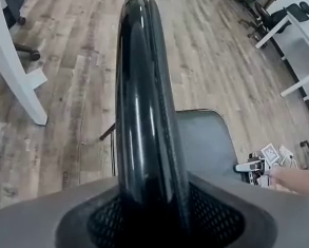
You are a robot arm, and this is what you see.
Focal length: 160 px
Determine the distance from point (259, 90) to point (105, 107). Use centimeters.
approximately 170.5 cm
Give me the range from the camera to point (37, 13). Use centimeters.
approximately 96.4 cm
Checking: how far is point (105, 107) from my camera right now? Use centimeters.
approximately 94.8 cm
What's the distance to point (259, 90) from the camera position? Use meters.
approximately 1.635 m
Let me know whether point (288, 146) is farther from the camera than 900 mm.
yes
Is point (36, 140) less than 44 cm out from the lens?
no
